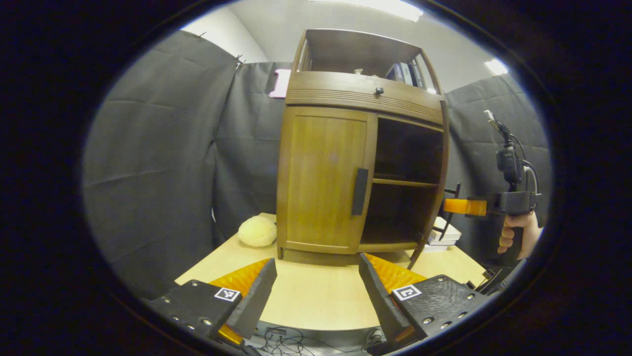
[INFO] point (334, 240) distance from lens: 49.7 centimeters
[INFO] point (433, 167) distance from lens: 51.5 centimeters
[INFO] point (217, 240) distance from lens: 90.1 centimeters
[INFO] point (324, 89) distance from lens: 41.5 centimeters
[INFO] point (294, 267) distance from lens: 52.1 centimeters
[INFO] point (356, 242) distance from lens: 49.7 centimeters
